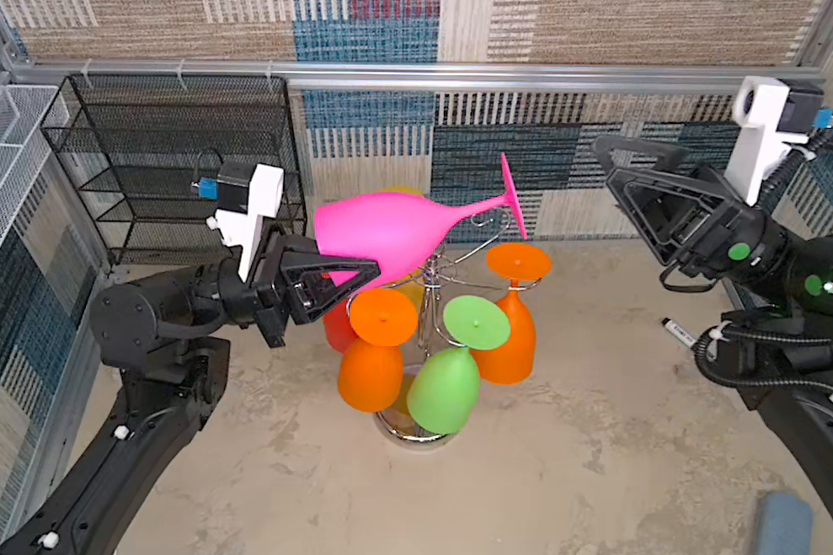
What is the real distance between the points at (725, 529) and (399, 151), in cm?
76.8
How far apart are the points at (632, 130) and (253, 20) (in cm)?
64.3
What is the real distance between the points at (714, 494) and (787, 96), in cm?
65.8
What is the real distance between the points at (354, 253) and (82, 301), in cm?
87.5
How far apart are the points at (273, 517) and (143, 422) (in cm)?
44.0
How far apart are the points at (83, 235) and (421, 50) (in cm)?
70.7
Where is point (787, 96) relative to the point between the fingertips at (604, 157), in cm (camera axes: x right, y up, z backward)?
10.8, 2.9, 5.5
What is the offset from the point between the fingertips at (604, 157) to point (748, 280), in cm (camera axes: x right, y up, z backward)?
12.2, -9.6, -1.8
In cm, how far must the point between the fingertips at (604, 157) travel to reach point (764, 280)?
16.3
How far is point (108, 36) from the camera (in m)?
0.933
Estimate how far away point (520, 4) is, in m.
0.914
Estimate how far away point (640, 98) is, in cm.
104.8
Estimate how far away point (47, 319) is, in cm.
107.6
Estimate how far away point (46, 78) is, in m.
0.942
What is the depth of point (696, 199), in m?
0.454
